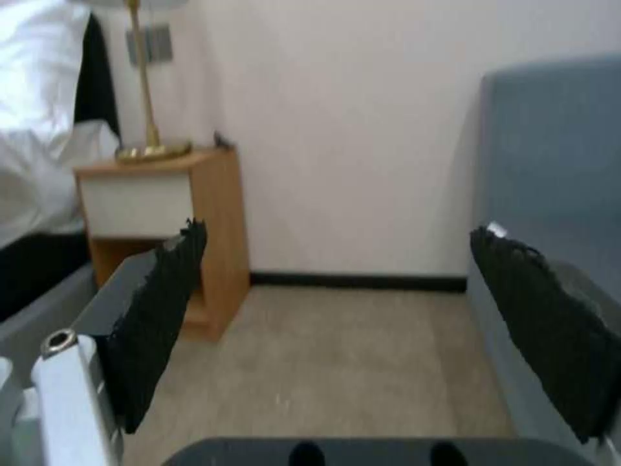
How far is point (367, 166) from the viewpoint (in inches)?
43.73

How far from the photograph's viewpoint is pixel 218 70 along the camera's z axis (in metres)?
1.137

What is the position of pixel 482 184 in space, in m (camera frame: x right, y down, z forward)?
(0.510, -0.111, 0.931)

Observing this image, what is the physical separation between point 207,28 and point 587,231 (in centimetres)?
119.1

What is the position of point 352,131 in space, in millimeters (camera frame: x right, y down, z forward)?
(144, -270, 1094)

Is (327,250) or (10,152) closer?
(10,152)

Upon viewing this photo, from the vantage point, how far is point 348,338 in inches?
38.90

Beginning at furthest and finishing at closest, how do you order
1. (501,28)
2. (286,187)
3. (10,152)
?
(286,187), (501,28), (10,152)

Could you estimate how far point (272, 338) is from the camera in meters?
1.015

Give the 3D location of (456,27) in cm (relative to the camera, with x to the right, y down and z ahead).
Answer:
(44.6, -47.6, 95.7)

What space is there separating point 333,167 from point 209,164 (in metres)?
0.425

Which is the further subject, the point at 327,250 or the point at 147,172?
the point at 327,250

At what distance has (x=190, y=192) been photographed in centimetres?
89.0

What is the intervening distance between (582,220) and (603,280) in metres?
0.300

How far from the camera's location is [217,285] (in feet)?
3.347

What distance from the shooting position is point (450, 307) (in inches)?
42.62

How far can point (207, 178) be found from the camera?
0.964m

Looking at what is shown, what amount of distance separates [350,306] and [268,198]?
0.435 meters

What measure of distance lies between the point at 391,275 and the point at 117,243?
3.194 feet

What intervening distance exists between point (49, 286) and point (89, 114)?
50.6 cm

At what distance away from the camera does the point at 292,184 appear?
117.9 centimetres

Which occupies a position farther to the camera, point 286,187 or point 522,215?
point 286,187

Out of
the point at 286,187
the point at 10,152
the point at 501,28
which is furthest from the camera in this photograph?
the point at 286,187
